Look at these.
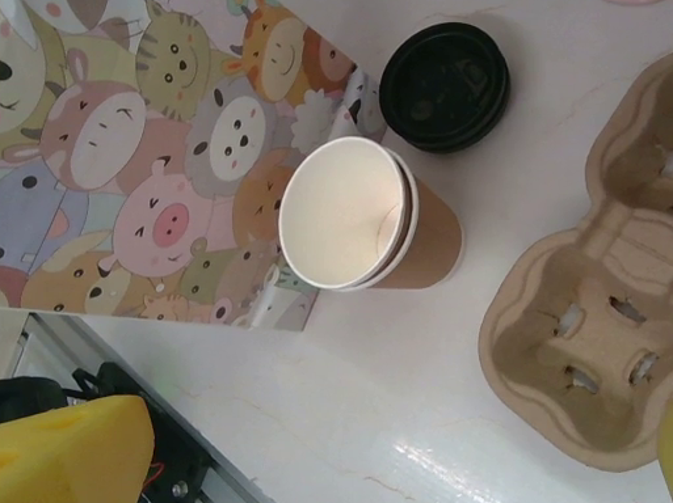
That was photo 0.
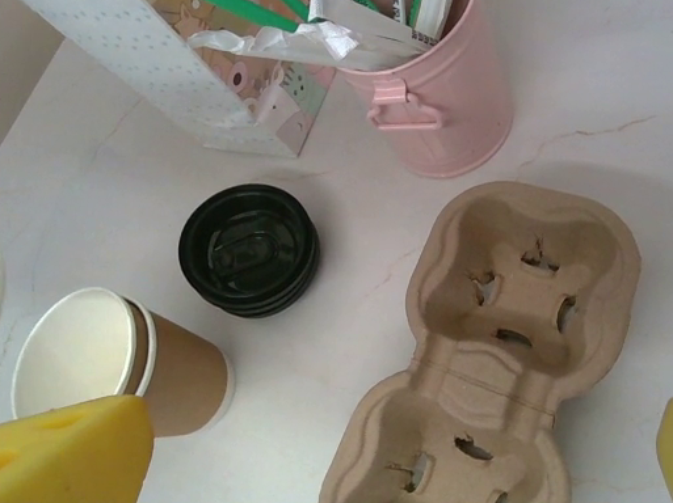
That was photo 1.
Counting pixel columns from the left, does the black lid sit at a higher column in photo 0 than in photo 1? Yes
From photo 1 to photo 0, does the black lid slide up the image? Yes
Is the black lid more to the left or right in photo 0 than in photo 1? Right
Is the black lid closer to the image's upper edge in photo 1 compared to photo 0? No
